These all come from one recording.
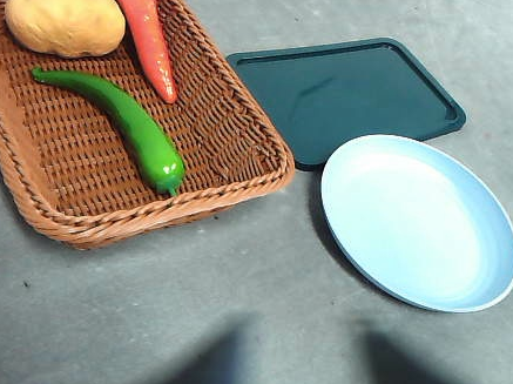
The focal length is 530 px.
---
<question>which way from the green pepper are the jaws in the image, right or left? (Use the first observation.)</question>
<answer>right</answer>
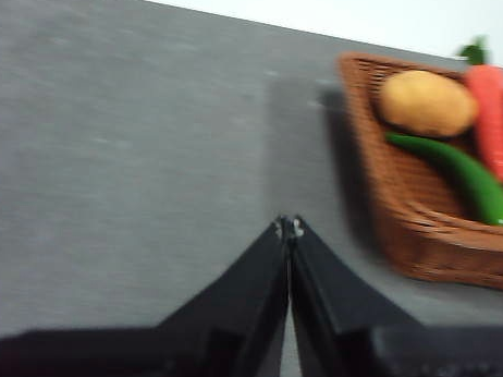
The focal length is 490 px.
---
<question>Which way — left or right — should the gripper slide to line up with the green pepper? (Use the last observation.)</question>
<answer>right</answer>
